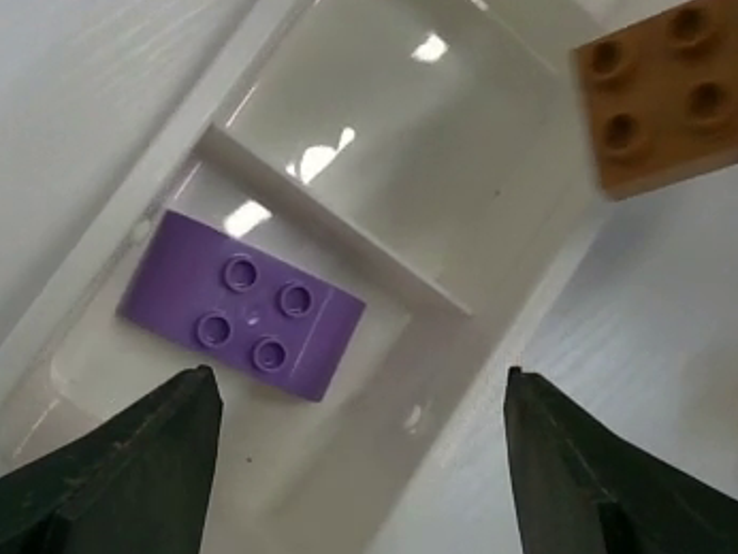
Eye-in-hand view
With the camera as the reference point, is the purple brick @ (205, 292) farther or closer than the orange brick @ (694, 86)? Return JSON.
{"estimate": "farther"}
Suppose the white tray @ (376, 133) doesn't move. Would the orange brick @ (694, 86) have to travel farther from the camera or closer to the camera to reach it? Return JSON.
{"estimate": "farther"}
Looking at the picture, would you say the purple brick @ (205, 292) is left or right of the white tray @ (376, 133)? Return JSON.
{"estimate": "left"}
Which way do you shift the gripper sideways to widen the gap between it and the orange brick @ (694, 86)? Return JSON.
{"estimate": "left"}
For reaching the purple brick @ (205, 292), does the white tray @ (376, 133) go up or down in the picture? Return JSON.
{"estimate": "down"}
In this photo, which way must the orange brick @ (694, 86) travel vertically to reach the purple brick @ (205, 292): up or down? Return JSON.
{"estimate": "down"}
